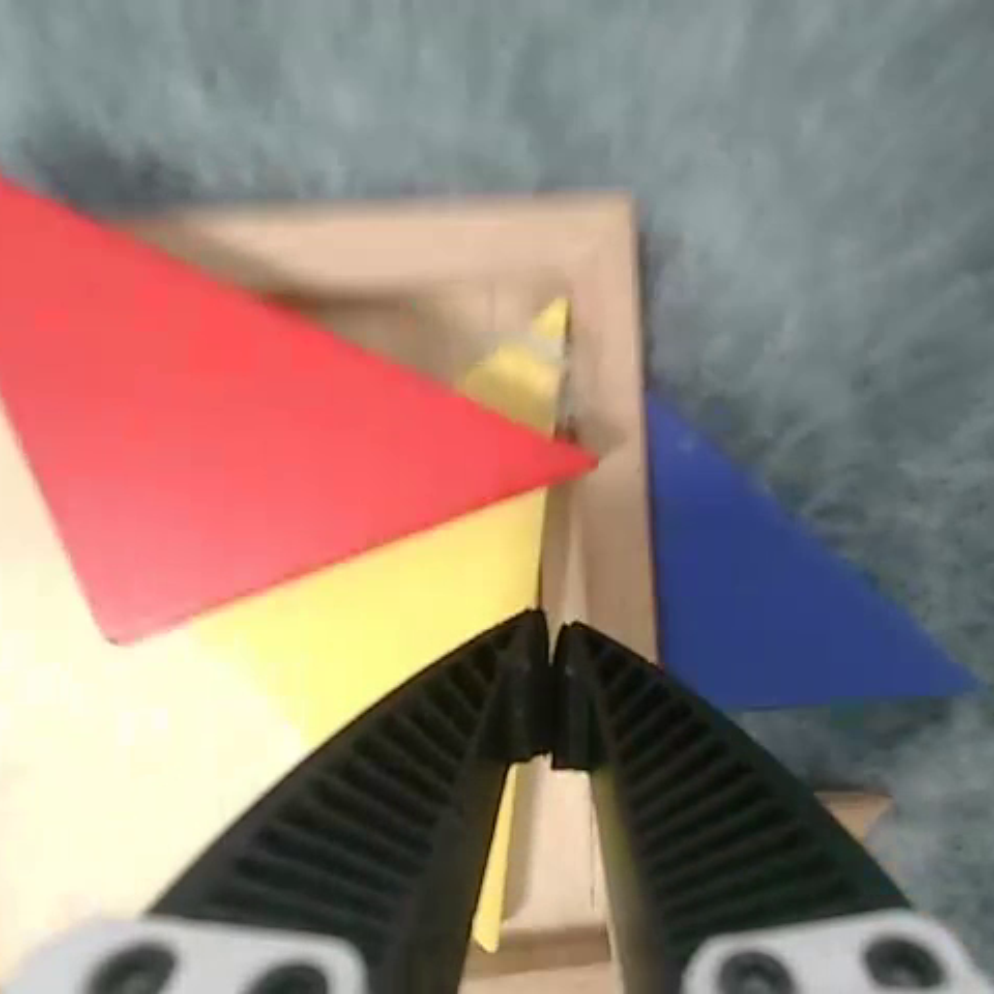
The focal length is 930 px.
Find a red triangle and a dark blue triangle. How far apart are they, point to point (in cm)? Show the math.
Red triangle: at (218, 450), depth ≈ 11.9 cm
Dark blue triangle: at (771, 622), depth ≈ 13.9 cm
Gap across the image ≈ 7.8 cm
Depth gap = 13.9 − 11.9 = 2.0 cm
Distance = √(gap across the image² + depth gap²) = √(7.8² + 2.0²) = 8.1 cm
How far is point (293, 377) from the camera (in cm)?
11.9
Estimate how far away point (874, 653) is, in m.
0.140
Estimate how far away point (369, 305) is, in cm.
13.3
